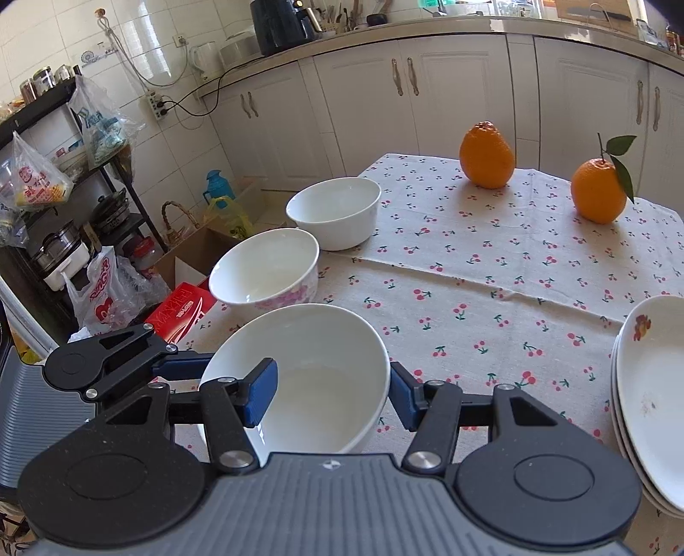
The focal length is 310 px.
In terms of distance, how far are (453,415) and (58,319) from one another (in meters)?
1.522

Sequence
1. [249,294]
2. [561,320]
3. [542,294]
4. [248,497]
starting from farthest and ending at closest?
[249,294] → [542,294] → [561,320] → [248,497]

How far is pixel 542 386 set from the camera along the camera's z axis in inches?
7.50

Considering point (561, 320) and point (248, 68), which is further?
point (248, 68)

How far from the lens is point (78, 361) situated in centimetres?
14.4

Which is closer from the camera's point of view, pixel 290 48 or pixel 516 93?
pixel 516 93

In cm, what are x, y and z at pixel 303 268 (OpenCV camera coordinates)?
(-2.8, -2.6, 32.6)

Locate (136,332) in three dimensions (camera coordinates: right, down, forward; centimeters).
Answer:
(-13.1, 2.6, 18.5)

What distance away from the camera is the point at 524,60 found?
2.025ft

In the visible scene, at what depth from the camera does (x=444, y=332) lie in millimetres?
253

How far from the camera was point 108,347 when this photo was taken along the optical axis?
17.1cm

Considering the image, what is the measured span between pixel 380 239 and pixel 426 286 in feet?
0.312

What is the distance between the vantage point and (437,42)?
738 millimetres

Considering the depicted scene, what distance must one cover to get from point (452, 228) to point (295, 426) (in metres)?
0.295

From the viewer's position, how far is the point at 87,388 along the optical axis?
13.4cm

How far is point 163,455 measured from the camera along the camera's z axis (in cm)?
5.3

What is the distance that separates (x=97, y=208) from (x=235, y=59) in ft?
3.334

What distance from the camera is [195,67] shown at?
4.350ft

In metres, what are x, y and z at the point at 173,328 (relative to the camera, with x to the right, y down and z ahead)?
(-0.312, 0.069, 0.574)

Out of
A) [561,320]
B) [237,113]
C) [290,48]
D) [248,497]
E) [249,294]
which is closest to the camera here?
[248,497]

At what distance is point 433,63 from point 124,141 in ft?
3.725

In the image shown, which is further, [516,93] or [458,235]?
[516,93]

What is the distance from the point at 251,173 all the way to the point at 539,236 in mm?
1757
